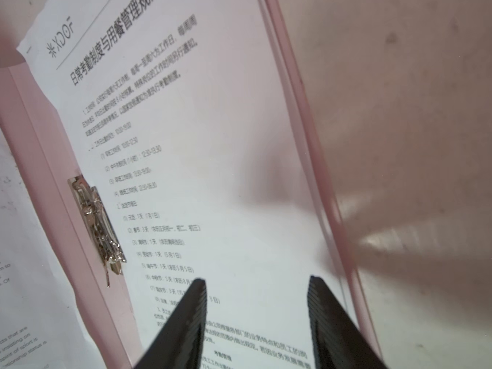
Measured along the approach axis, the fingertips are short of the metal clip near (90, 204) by 4.7 inches.
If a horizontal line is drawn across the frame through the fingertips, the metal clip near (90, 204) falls above it.
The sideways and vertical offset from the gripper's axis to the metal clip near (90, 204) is 5.8 inches left and 2.1 inches down.
